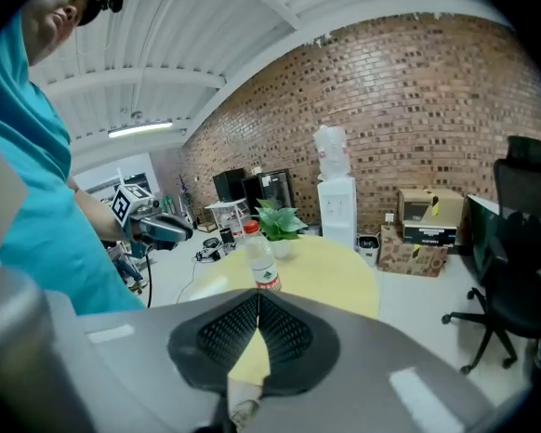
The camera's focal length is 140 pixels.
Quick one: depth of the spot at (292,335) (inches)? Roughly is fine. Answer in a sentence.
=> The spot at (292,335) sits 3 inches from the camera.
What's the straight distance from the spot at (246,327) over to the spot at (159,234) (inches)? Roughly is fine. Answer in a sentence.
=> The distance of the spot at (246,327) from the spot at (159,234) is about 9 inches.
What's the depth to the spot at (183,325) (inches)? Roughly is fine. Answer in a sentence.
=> The camera is separated from the spot at (183,325) by 2 inches.
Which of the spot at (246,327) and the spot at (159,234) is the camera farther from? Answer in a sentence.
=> Ranking the spot at (246,327) and the spot at (159,234) by depth, the farther comes out as the spot at (159,234).
